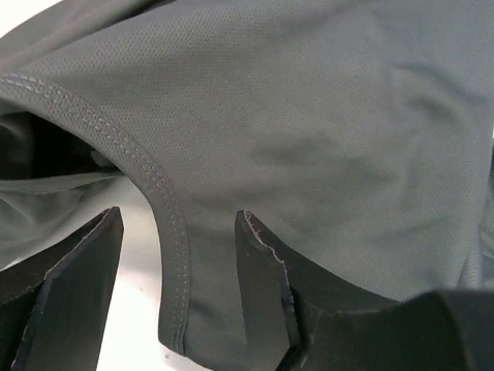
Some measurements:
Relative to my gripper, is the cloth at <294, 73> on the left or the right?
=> right
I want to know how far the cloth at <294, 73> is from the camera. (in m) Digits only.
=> 0.187
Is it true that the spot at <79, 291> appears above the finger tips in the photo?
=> no
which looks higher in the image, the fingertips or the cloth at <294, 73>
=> the cloth at <294, 73>
